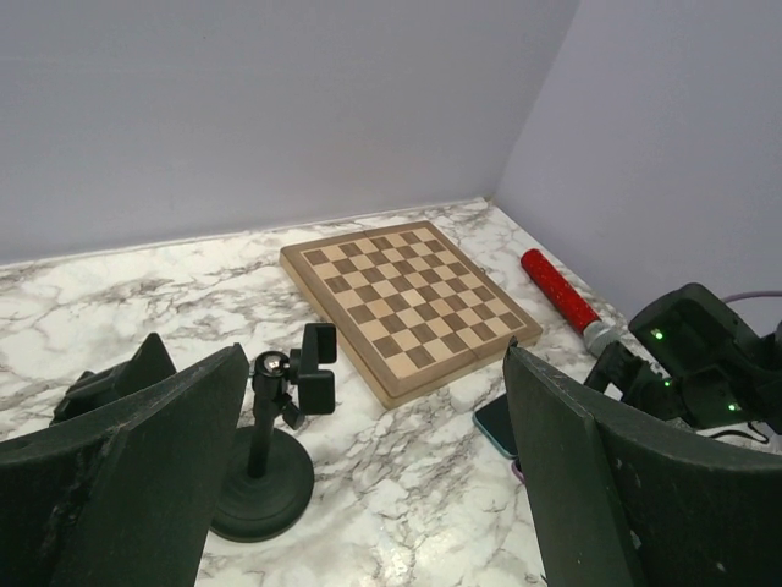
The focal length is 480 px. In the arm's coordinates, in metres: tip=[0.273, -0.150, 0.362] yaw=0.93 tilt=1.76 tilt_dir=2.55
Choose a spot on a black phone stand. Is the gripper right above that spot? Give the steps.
Black phone stand: pixel (270, 476)
Going straight down, the gripper lands: below the image
Offset right in the image ≈ -0.030 m
Offset up in the image ≈ 0.141 m
Image right, in the arm's axes = (cos(yaw), sin(yaw)) = (cos(0.93), sin(0.93)) = (0.598, 0.802)
Image up, in the arm's axes = (-sin(yaw), cos(yaw)) = (-0.802, 0.598)
Move = offset right × image right + offset up × image up = -0.030 × (0.598, 0.802) + 0.141 × (-0.802, 0.598) = (-0.131, 0.060) m
Goal = tip + move = (0.273, -0.150) + (-0.131, 0.060) = (0.142, -0.090) m
Length of the move = √((-0.131)² + 0.060²) = 0.144 m
Lined up (within 0.02 m)? 0.144 ≥ 0.02, so no
